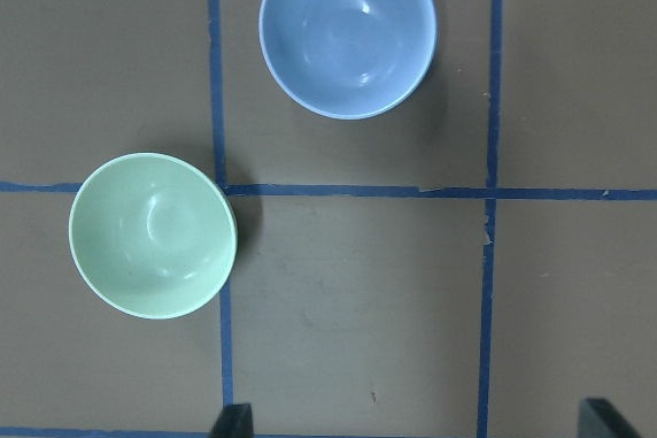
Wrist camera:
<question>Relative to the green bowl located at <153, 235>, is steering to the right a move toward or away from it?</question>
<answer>Away from.</answer>
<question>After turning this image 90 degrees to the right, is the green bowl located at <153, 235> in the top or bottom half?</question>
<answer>Top.</answer>
